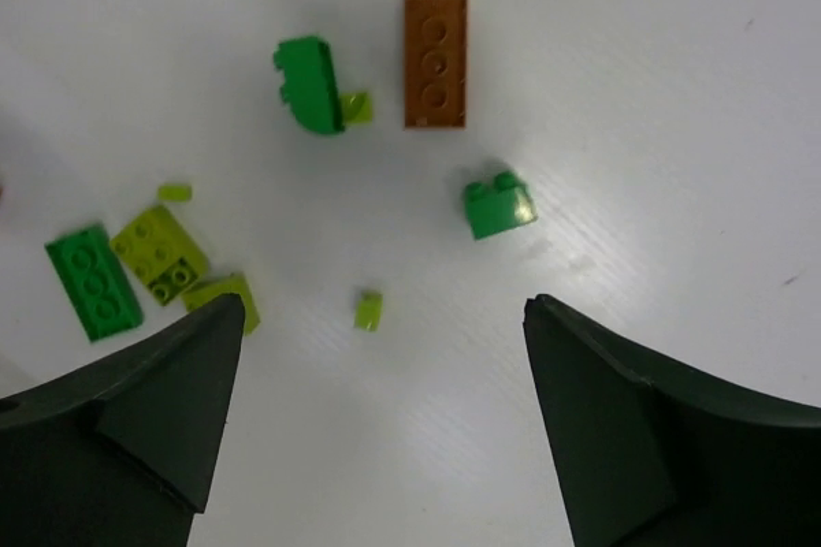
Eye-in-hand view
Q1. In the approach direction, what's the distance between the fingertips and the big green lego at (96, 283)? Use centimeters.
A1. Roughly 10 centimeters ahead of the tips.

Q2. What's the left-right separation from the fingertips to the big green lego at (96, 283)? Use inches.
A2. Roughly 7 inches left for the big green lego at (96, 283).

